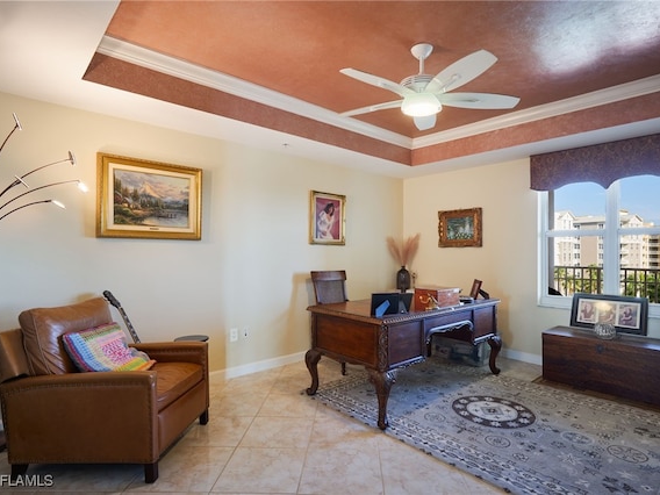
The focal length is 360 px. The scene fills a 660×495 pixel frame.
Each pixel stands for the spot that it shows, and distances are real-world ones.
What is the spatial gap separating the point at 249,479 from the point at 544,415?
210cm

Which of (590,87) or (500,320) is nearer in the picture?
(590,87)

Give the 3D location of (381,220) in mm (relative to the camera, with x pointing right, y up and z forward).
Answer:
(704, 367, 4794)

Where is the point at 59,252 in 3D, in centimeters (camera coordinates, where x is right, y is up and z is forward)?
(-194, -4, 267)

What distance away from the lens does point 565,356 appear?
3121mm

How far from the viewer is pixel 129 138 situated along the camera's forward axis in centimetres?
296

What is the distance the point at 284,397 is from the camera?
297cm

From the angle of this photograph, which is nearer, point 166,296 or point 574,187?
point 166,296

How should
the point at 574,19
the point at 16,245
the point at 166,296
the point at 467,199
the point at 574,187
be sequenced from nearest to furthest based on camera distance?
the point at 574,19 < the point at 16,245 < the point at 166,296 < the point at 574,187 < the point at 467,199

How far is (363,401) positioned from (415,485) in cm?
105

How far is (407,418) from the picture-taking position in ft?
8.41

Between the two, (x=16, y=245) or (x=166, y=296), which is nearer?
(x=16, y=245)

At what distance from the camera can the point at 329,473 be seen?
196 centimetres

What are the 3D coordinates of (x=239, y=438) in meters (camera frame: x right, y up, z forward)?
(-0.58, -1.24, 2.34)

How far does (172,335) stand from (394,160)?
2.93 meters

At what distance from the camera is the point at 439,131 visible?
3940 millimetres

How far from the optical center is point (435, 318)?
2.74m

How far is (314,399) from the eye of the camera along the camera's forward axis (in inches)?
116

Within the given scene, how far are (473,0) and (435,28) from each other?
29cm

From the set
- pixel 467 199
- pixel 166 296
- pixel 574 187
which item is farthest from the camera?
pixel 467 199

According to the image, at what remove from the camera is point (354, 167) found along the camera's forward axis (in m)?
4.42

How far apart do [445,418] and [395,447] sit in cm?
56

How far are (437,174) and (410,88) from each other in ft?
9.14
